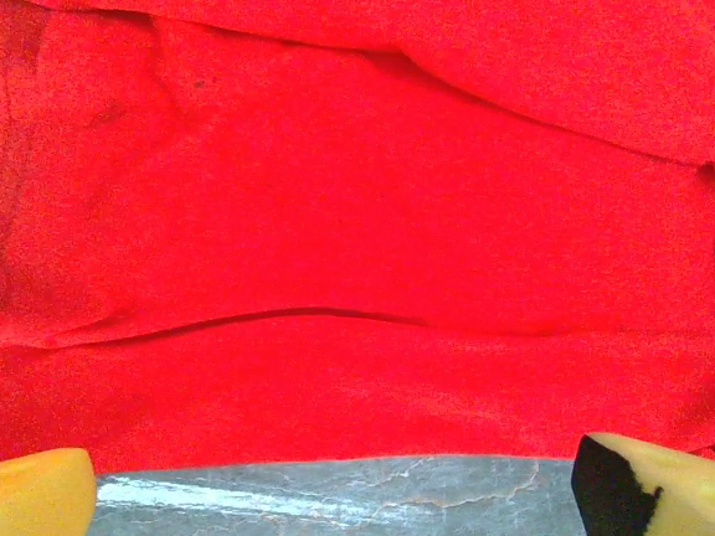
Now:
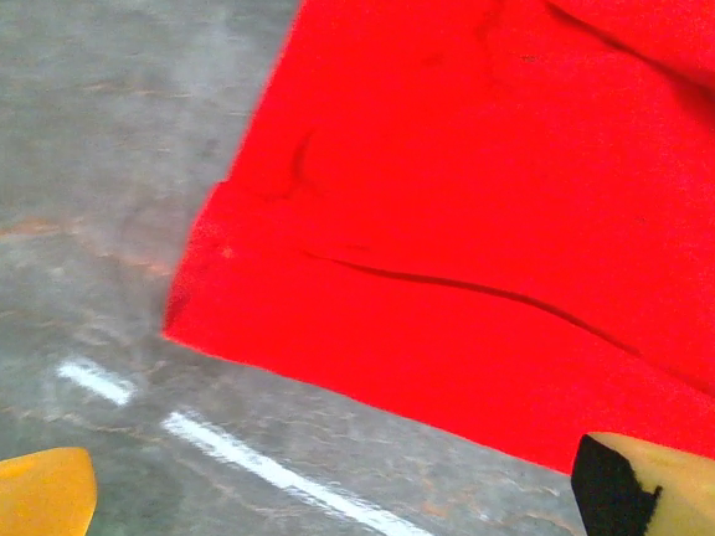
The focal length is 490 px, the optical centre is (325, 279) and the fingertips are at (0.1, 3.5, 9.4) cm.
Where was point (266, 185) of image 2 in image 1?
out of view
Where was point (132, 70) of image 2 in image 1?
out of view
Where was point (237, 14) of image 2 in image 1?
out of view
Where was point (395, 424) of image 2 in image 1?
[217, 476]
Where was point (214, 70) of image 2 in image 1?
out of view
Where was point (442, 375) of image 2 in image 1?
[245, 411]
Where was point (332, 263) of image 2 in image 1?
[77, 349]
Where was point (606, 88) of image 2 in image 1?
[295, 85]
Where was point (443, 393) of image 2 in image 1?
[253, 428]
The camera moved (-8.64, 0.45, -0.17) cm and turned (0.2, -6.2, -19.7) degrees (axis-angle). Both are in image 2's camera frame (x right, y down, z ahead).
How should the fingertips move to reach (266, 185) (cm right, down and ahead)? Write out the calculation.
In image 1: out of view, so can't triangulate
Depth by eye ≈ 20.6 cm
Right of the camera = (x − centre x) × depth ÷ focal length = (266 − 325) × 20.6 ÷ 490 = -2.5 cm
Down from the camera = (y − centre y) × depth ÷ focal length = (185 − 279) × 20.6 ÷ 490 = -4.0 cm
From the fingertips = (right, down, depth) − fingertips = (-2.5, -4.0, 20.6) − (0.1, 3.5, 9.4) = (-2.6, -7.5, 11.2) cm
Would closing now pinch that exact spot? no
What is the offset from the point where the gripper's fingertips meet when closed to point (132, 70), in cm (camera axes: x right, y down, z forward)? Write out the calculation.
In image 1: out of view, so can't triangulate
Depth by eye ≈ 19.5 cm
Right of the camera = (x − centre x) × depth ÷ focal length = (132 − 325) × 19.5 ÷ 490 = -7.7 cm
Down from the camera = (y − centre y) × depth ÷ focal length = (70 − 279) × 19.5 ÷ 490 = -8.3 cm
From the fingertips = (right, down, depth) − fingertips = (-7.7, -8.3, 19.5) − (0.1, 3.5, 9.4) = (-7.8, -11.8, 10.1) cm
Would closing now pinch that exact spot? no
